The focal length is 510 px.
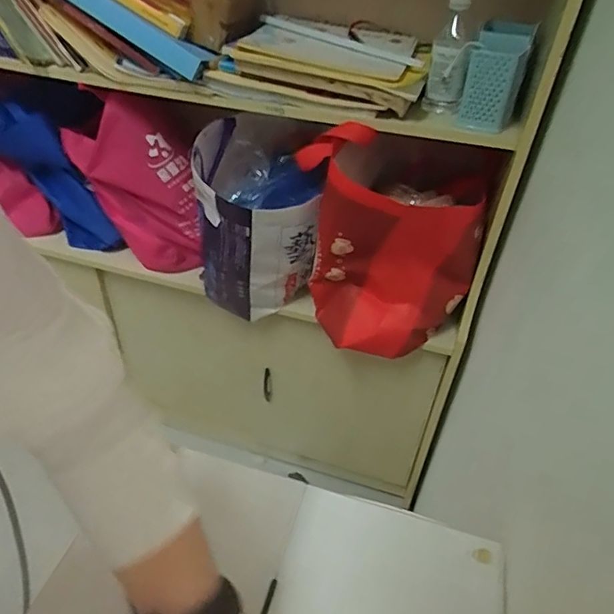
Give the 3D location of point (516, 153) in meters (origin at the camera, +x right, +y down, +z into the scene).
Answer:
(0.310, -0.228, 0.759)

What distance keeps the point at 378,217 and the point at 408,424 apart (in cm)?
52.9

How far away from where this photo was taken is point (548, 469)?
0.845 metres

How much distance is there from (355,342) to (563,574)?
53.2 centimetres

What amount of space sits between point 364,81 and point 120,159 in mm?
522

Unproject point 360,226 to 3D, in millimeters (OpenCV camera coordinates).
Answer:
(86, -128, 820)

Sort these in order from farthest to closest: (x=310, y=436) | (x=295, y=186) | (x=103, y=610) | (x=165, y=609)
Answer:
(x=310, y=436) > (x=295, y=186) > (x=103, y=610) > (x=165, y=609)

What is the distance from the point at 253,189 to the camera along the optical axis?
0.992 metres

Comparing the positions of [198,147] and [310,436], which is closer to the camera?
[198,147]

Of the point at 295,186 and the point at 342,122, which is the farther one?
the point at 295,186

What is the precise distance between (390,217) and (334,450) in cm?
65.3

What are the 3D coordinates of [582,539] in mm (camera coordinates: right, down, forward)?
(456, 384, 848)

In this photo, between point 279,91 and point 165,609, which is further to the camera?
point 279,91

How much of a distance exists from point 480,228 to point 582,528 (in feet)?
1.713

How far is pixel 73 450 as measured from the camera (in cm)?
29.7

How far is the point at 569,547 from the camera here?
0.864 m

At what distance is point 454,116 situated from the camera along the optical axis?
85.0 centimetres

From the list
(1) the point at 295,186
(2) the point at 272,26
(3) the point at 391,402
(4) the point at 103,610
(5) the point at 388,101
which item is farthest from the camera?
(3) the point at 391,402

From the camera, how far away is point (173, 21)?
0.852m

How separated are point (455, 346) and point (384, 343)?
0.436 feet

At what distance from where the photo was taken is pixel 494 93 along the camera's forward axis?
0.761 m

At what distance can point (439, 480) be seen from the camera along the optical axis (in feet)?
3.088

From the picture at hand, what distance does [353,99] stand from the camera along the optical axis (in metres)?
0.828
